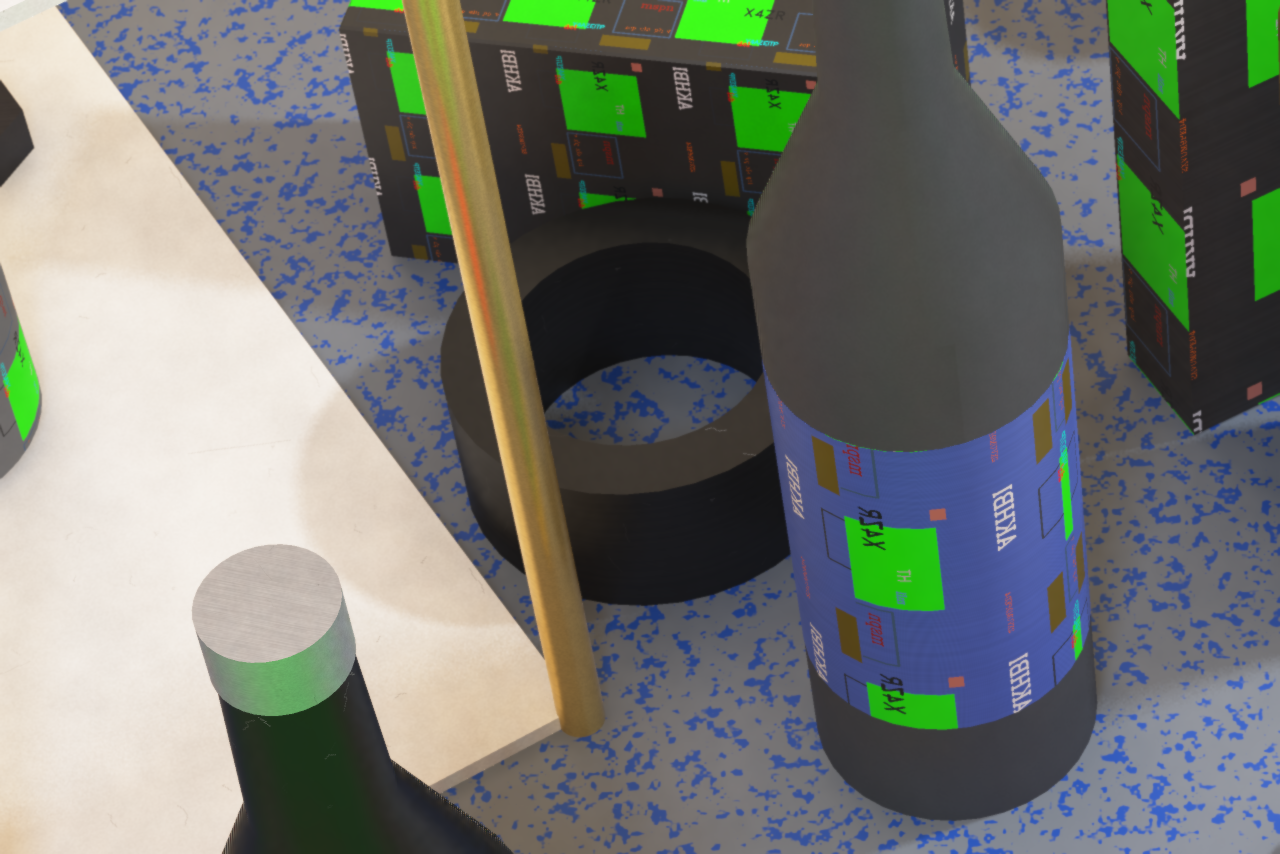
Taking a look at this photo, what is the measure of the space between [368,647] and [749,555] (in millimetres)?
109

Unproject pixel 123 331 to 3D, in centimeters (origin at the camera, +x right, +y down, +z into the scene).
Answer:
(-15.3, -2.8, 138.2)

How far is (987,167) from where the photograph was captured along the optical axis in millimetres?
1088

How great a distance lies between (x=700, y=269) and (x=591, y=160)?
4.7 centimetres

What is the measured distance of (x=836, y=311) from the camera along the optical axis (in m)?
1.10

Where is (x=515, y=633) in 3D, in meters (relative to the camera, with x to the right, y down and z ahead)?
(-0.034, 0.057, 1.288)

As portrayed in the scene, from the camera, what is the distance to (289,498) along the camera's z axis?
1330mm

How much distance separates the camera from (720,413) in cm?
133.9

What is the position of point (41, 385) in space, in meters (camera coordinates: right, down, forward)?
(-0.176, -0.012, 1.371)

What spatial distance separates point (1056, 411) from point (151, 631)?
295mm

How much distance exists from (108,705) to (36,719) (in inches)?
0.80

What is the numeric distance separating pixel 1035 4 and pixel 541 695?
0.30 m

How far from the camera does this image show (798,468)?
1.15 m

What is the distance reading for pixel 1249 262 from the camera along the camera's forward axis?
127.1 cm

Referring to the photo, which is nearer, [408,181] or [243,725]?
[243,725]

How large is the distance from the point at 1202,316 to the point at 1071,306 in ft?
0.26

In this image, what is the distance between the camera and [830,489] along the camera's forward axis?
1.15 metres

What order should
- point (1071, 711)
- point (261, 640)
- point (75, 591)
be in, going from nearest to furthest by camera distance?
1. point (261, 640)
2. point (1071, 711)
3. point (75, 591)

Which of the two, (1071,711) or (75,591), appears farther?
(75,591)

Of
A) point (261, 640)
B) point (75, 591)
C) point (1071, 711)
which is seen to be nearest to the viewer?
point (261, 640)

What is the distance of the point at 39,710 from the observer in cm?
129.0

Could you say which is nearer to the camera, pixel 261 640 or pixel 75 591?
pixel 261 640

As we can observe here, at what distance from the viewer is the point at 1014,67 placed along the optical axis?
4.650ft
